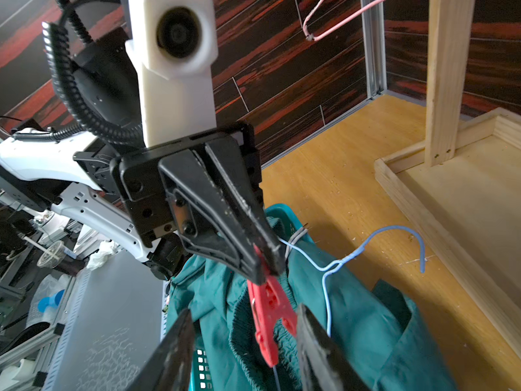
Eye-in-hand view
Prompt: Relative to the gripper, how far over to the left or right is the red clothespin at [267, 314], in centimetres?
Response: Estimate: 1.4 centimetres right.

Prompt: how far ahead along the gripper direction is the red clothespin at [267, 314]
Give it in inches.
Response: Approx. 0.4 inches.

